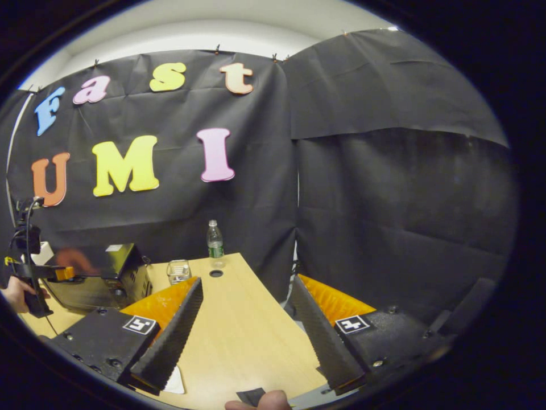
(1) How far from the camera would you say point [267, 127] is (cm)?
Solution: 93.1 cm.
(2) How far away does point [357, 189] sit from the point where this was shot (cm)?
Solution: 71.7 cm.
(3) Now find how far point [267, 127] is from point [135, 221]. [cm]
Solution: 89.3 cm.
(4) Work out how far point [392, 179] is from the camera's viewpoint. [cm]
Solution: 57.4 cm.
(5) Please identify which of point [135, 221] and point [227, 114] is nearest the camera.
Solution: Point [135, 221].
(6) depth of point [105, 277]
[cm]
Solution: 25.8 cm.
